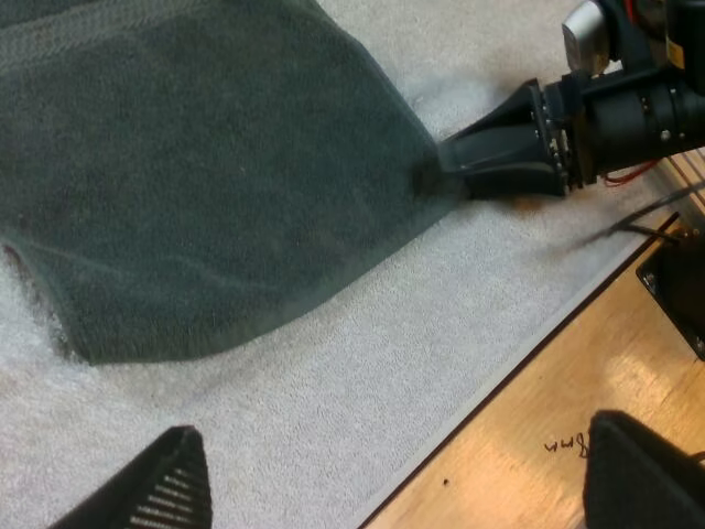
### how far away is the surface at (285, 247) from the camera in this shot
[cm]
42.0

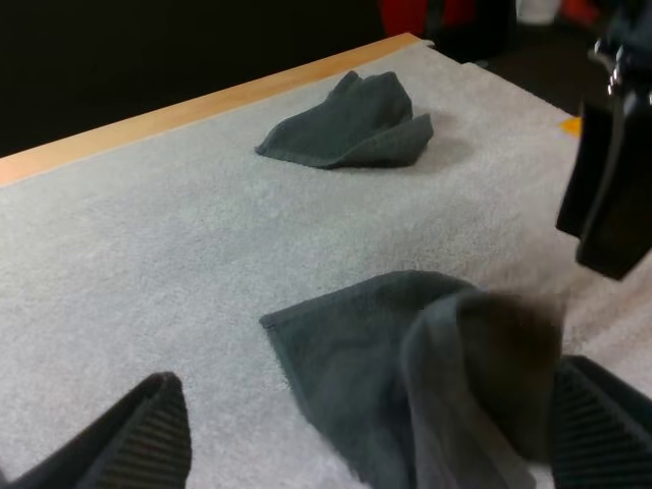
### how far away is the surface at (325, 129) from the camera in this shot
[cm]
71.7

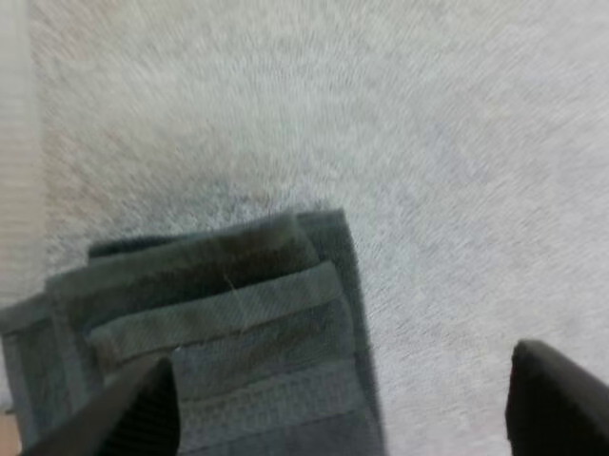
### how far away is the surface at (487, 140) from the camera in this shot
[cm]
31.8

